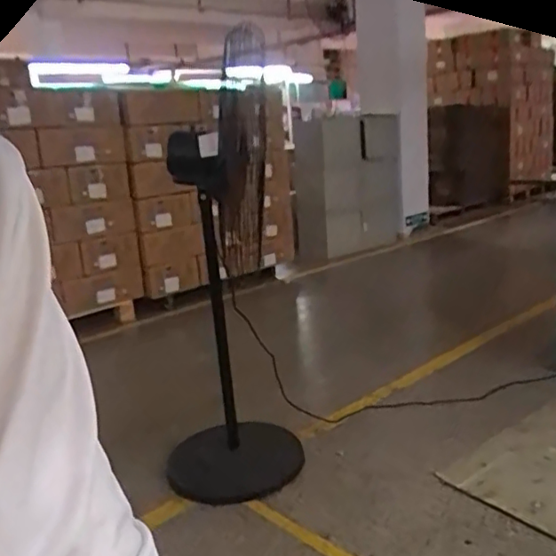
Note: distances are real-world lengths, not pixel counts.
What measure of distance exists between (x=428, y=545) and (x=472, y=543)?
4.79 inches

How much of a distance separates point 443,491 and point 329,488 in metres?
0.345

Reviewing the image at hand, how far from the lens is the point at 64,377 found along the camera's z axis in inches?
11.17

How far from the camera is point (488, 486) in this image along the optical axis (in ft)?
5.933

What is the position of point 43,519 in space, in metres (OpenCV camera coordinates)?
(-0.102, 0.105, 0.260)

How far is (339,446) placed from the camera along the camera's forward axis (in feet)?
6.500

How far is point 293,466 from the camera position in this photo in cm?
191.4

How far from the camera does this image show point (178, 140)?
5.873 ft

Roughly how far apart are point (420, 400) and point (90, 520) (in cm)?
234.0

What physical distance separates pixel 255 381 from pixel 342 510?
0.506 metres

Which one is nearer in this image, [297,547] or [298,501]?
[297,547]

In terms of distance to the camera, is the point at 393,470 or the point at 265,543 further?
the point at 393,470

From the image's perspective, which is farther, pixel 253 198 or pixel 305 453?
pixel 305 453

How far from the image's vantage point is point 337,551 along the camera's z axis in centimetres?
152.0

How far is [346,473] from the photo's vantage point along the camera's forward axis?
1.923 metres

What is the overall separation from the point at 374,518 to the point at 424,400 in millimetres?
777

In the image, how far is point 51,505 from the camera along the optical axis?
0.261 metres

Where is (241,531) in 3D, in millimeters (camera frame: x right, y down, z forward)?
(-101, 692, 1625)

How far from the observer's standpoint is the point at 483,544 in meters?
1.637

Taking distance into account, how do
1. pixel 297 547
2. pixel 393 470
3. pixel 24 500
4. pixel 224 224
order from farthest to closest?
pixel 393 470
pixel 224 224
pixel 297 547
pixel 24 500

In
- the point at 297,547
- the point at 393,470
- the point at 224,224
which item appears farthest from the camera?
the point at 393,470

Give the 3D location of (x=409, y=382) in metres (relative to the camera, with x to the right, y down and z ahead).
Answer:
(0.558, 0.445, 2.536)

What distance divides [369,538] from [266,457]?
387 millimetres
